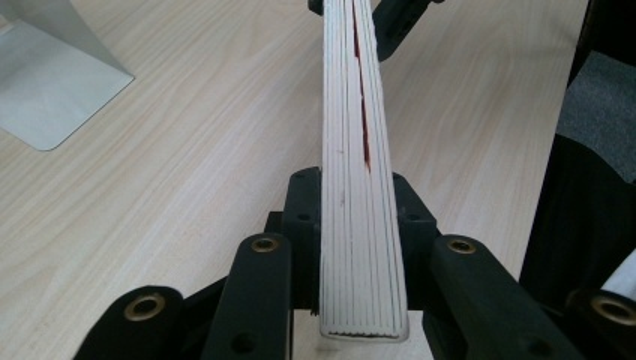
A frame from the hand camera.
(1) which one is more distant the surface at x=519, y=113 or the surface at x=57, y=296
Solution: surface at x=519, y=113
(2) How far does the surface at x=549, y=185 lie from the point of view of this shot? Use cm. Just the number.
Solution: 27.9
(3) please estimate depth for the surface at x=278, y=254
Use cm. Just the number.
Solution: 7.2
(4) Let me check the distance from the surface at x=57, y=296 to the surface at x=386, y=276. Use cm. Just the number.
Solution: 19.8
(5) Work out how far the surface at x=519, y=113 is from the surface at x=549, y=185. Use cm. Just the number.
Solution: 7.7
(6) Estimate the distance between the camera and the surface at x=98, y=68. Use cm. Just the number.
Solution: 26.0
(7) Less than 4 cm between the lens and the surface at x=386, y=276? True or false?
Solution: false
